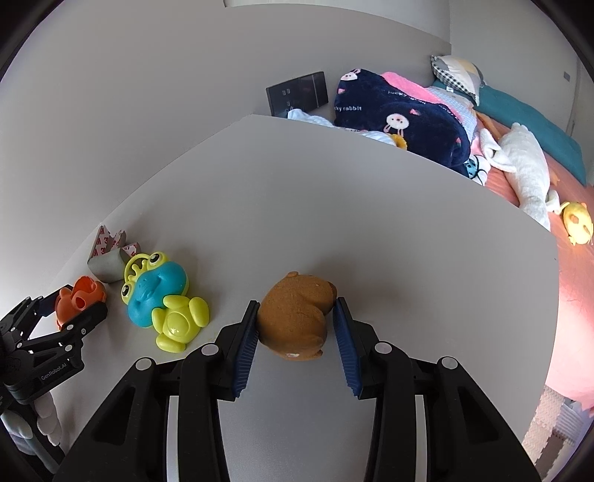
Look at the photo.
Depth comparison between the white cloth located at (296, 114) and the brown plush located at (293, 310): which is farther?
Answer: The white cloth, it's more distant.
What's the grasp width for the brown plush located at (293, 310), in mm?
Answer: The brown plush located at (293, 310): about 32 mm.
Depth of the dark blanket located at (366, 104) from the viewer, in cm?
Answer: It's about 37.0 cm away.
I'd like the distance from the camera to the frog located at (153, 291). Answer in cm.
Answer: About 12.4 cm from the camera.
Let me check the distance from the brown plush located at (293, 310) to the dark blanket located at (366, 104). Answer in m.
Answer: Straight line: 0.436 m.
